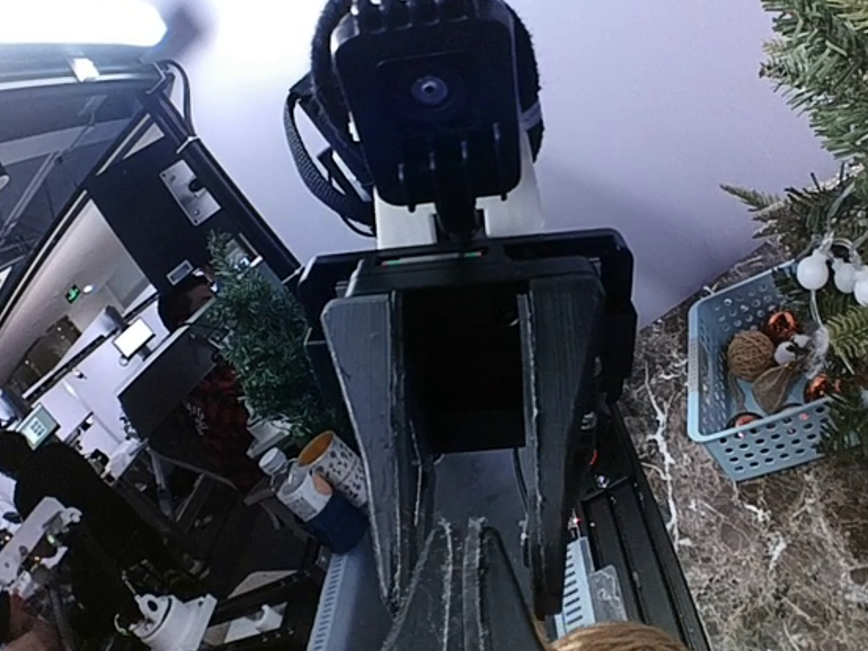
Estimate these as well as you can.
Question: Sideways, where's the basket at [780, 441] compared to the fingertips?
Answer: About 0.270 m to the right, I think.

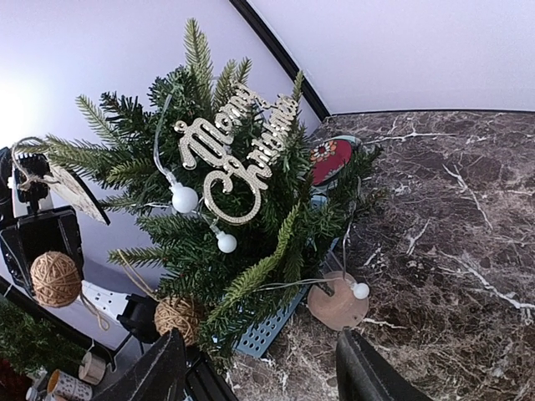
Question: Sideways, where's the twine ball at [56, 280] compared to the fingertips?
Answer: About 0.178 m to the left, I think.

